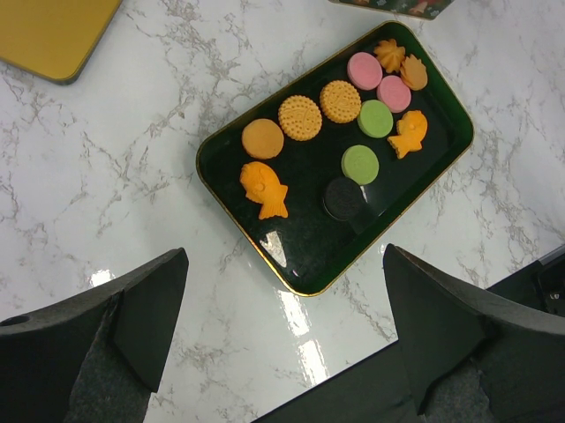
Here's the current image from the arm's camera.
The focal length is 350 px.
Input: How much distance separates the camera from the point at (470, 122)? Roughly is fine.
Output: It's 43 centimeters away.
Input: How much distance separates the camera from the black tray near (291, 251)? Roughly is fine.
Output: It's 35 centimeters away.
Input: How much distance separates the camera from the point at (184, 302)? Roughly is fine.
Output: It's 31 centimeters away.
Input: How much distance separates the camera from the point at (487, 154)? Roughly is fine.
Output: It's 46 centimeters away.
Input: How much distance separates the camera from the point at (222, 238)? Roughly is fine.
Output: It's 33 centimeters away.
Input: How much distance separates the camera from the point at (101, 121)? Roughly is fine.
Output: It's 31 centimeters away.
